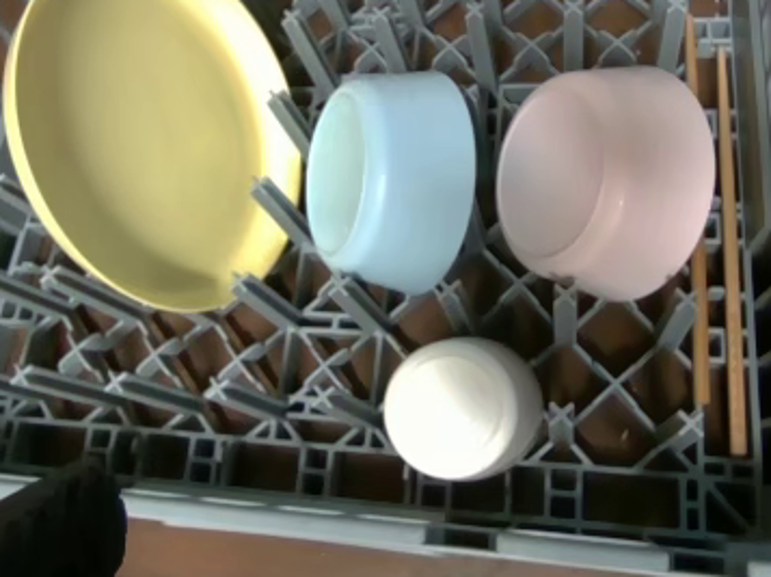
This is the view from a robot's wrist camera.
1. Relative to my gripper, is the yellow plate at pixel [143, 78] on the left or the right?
Left for the yellow plate at pixel [143, 78].
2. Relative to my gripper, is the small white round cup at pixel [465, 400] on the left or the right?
Right for the small white round cup at pixel [465, 400].
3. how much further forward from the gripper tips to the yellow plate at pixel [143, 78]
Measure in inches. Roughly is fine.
11 inches from the fingertips.
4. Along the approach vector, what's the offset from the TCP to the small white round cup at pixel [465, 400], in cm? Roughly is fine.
The small white round cup at pixel [465, 400]: 16 centimeters.
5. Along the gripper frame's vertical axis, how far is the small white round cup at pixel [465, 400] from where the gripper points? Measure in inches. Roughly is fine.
In gripper coordinates, the vertical correction needed to align with the small white round cup at pixel [465, 400] is 4 inches down.
